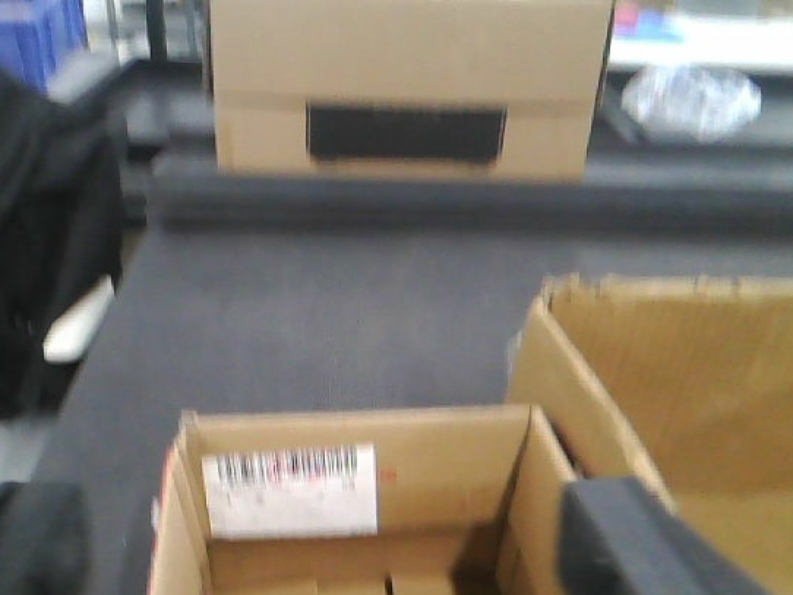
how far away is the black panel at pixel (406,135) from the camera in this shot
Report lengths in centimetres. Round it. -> Roughly 88 centimetres.
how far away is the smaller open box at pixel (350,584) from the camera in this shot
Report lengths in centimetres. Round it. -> Roughly 48 centimetres.
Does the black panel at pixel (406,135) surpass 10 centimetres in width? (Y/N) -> N.
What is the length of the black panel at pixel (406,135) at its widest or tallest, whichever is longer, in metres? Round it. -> Roughly 0.24 metres.
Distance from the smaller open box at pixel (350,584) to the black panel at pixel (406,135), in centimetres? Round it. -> Roughly 57 centimetres.
